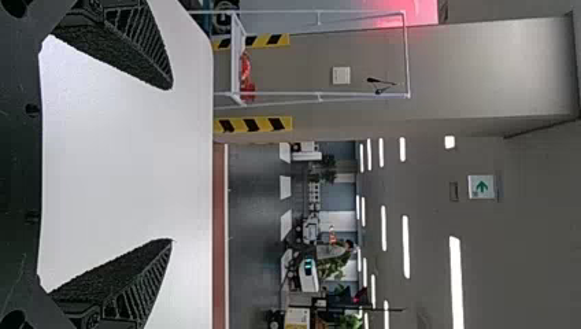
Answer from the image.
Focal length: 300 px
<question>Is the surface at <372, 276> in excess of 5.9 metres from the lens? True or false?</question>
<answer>true</answer>
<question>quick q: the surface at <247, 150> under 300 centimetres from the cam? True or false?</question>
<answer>false</answer>
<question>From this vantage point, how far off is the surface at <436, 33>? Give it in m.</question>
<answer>I'd estimate 2.070 metres.</answer>
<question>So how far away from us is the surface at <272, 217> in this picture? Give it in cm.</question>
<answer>Roughly 569.8 centimetres.</answer>
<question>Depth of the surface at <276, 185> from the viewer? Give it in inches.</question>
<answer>About 246.6 inches.</answer>
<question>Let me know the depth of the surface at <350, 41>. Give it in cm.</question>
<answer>I'd say 214.7 centimetres.</answer>
